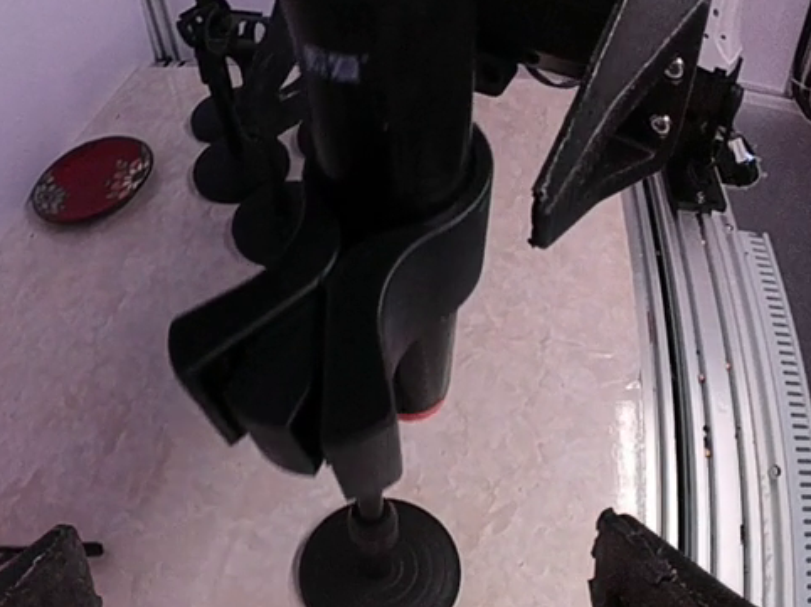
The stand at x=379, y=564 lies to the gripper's right.
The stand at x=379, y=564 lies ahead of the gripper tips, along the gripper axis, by 6.6in.
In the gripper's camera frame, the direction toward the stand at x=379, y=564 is down.
